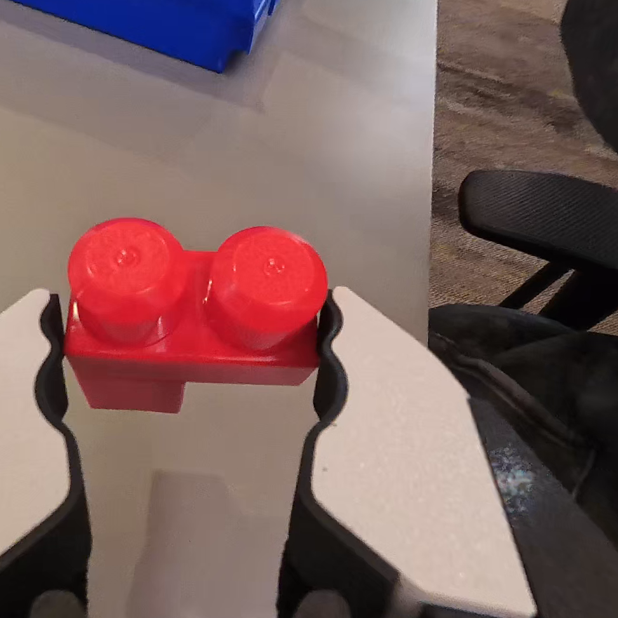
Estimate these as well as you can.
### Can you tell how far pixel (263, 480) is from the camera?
The depth is 25.2 centimeters.

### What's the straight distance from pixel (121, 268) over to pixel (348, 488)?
Roughly 6.3 centimeters in a straight line.

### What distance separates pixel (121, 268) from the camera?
Around 10.3 centimeters.

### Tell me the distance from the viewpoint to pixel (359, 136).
It's roughly 41.6 centimeters from the lens.

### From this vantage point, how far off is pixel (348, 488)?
About 7.5 centimeters from the camera.

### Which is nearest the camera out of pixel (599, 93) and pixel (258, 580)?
Should be pixel (258, 580).

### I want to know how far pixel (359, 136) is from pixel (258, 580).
Roughly 32.1 centimeters in a straight line.

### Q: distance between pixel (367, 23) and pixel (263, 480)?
About 43.5 centimeters.

